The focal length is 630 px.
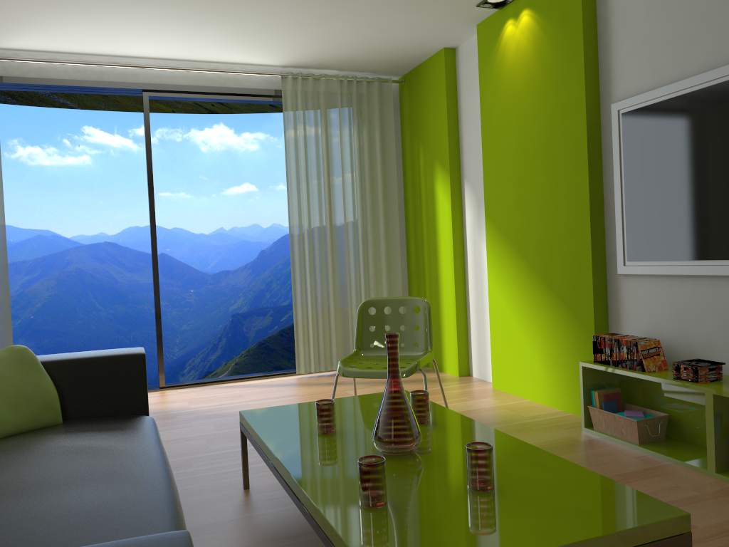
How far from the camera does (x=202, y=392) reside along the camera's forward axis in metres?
4.99

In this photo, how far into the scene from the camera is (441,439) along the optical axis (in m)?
2.24

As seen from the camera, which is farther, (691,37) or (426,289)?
(426,289)

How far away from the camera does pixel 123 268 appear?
10795mm

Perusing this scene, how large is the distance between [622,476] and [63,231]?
988 cm

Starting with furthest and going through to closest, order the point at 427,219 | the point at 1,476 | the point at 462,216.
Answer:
the point at 427,219 → the point at 462,216 → the point at 1,476

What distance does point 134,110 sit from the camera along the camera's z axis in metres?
10.9

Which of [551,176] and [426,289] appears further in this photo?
[426,289]

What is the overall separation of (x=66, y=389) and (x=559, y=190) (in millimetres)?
2864

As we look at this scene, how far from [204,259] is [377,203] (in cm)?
635

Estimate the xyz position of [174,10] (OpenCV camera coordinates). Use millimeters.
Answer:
(-1211, -1679, 4030)

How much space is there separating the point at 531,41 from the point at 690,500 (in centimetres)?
280

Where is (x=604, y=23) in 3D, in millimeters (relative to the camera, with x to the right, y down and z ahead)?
(1337, -1392, 3513)

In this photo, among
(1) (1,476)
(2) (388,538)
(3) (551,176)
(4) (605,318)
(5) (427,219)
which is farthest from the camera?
(5) (427,219)

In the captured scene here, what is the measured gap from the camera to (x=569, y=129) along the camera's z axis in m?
3.68

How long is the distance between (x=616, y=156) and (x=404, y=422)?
217 centimetres

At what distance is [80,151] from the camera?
1051 cm

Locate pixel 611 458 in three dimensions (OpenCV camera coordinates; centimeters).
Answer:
(117, 87, 298)

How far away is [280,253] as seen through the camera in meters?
11.5

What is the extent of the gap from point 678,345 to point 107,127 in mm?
9985

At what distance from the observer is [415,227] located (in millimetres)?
5690

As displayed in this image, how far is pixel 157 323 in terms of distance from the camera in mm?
5146

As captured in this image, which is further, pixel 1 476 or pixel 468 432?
pixel 468 432
